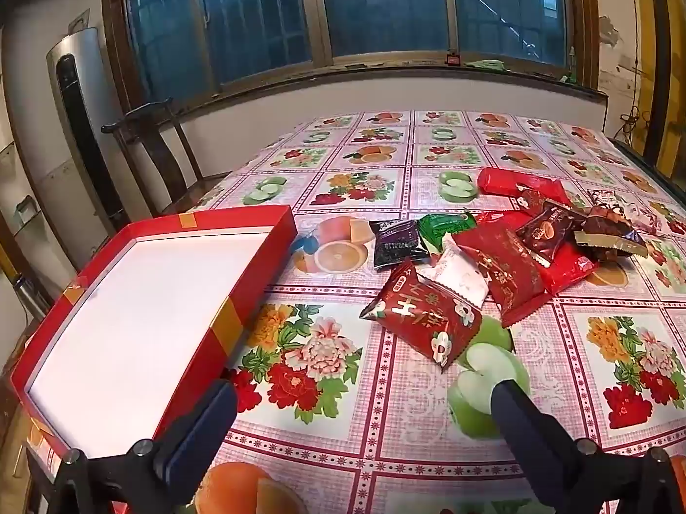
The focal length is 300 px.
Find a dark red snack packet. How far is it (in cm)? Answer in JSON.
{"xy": [438, 323], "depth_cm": 16.0}
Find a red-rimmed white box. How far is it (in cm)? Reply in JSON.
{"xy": [150, 323], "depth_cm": 19.9}
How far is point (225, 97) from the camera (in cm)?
115.9
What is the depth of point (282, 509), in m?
0.110
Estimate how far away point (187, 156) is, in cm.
117.3
